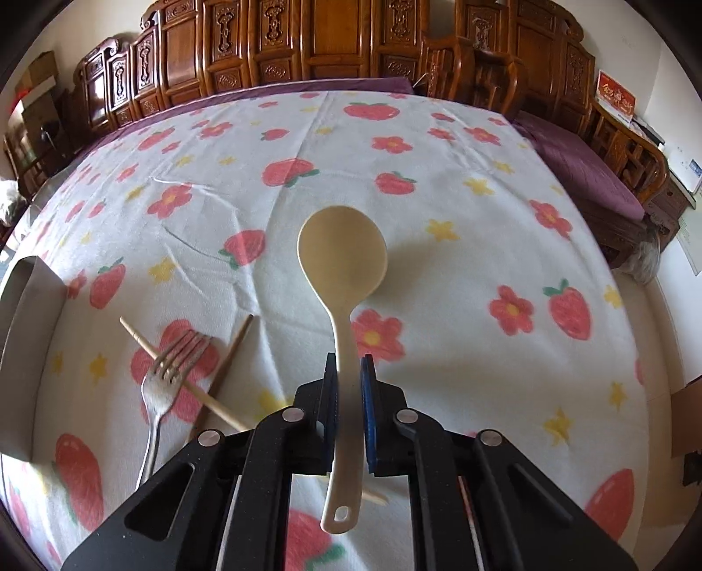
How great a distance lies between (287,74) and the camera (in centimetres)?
77.9

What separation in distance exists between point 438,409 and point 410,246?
4.20 inches

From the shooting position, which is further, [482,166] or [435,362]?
[482,166]

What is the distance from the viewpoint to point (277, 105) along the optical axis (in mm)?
343

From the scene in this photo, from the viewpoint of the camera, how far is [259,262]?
0.172m

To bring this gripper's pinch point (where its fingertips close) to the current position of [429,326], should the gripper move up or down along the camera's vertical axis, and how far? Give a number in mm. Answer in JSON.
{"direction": "up", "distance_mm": 20}

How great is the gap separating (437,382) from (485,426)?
0.123 feet

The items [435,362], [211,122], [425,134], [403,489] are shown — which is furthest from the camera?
[211,122]

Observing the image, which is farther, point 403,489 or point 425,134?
point 425,134

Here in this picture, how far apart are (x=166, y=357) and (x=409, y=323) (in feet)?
0.471

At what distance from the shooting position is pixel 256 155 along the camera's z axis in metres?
0.249

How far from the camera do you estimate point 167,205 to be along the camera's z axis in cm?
21.3

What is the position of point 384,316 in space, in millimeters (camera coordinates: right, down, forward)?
(20, 11, 152)

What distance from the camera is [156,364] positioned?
0.396ft

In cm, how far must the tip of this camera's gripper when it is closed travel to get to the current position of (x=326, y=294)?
4.1

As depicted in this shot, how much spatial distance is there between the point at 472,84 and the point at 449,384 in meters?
0.572

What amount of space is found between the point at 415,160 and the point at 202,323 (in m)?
0.235

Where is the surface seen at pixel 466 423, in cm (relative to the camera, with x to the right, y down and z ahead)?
(6.0, 6.6, 11.9)

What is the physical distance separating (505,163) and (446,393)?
0.278m

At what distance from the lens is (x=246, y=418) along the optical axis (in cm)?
12.1

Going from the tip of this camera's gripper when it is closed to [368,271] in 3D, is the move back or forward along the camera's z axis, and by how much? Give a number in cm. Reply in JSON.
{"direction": "forward", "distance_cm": 2.3}

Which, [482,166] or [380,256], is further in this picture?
[482,166]

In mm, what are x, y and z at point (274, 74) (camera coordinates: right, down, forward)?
(-297, -884, 774)

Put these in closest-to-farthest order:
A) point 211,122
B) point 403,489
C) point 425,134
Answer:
point 403,489 → point 425,134 → point 211,122

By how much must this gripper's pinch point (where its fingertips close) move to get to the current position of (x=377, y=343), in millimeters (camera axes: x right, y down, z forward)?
(14, -11, 14)

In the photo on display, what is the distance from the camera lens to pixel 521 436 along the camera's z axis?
11.2cm

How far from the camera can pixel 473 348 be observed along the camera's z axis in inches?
5.56
